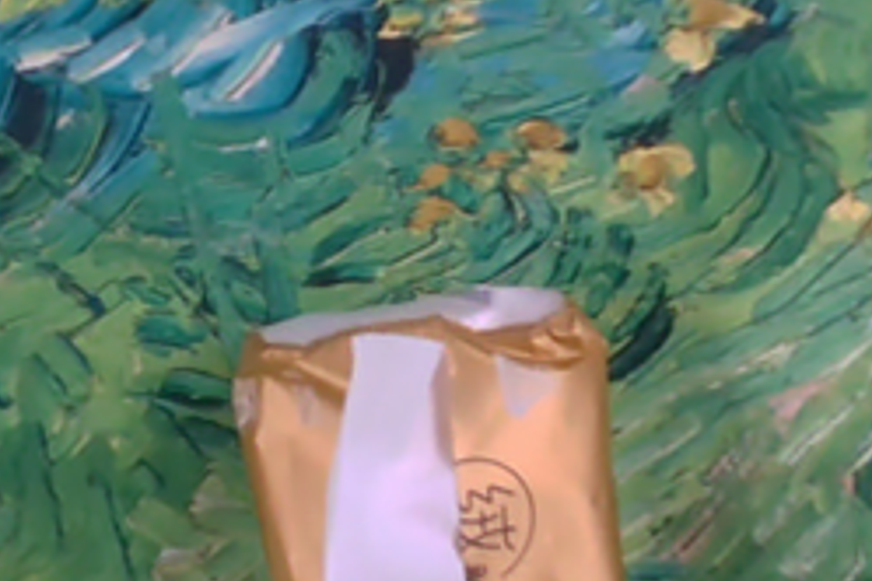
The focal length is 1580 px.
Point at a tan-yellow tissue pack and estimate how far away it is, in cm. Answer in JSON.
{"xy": [418, 407], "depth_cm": 36.9}
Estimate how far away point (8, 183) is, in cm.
44.7
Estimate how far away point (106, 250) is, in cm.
45.0
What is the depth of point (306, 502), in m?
0.405
